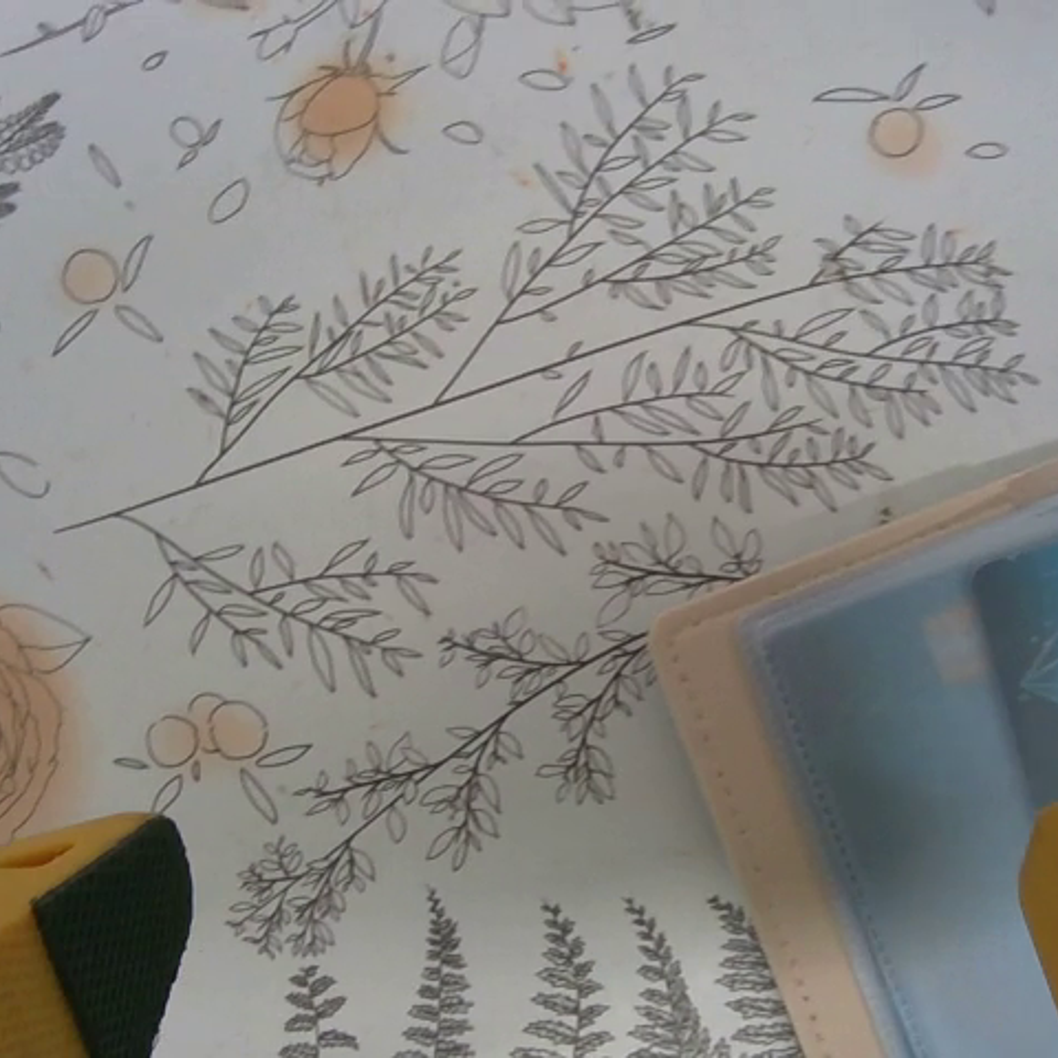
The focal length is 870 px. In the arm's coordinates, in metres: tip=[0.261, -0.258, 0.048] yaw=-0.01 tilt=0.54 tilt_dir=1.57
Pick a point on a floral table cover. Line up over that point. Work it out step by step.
Floral table cover: pixel (549, 329)
Going straight down, the gripper lands at: (604, 780)
Error right in the image: about -0.008 m
Error up in the image: about 0.071 m
Image right, in the arm's axes = (cos(yaw), sin(yaw)) = (cos(-0.01), sin(-0.01)) = (1.000, -0.010)
Image up, in the arm's axes = (-sin(yaw), cos(yaw)) = (0.010, 1.000)
Move = error right * image right + error up * image up = -0.008 * (1.000, -0.010) + 0.071 * (0.010, 1.000) = (-0.007, 0.071) m
Target = tip + move = (0.261, -0.258) + (-0.007, 0.071) = (0.254, -0.187) m
Distance to move = sqrt((-0.007)^2 + 0.071^2) = 0.071 m
Lined up to begin with (within 0.02 m)? 0.071 >= 0.02, so no
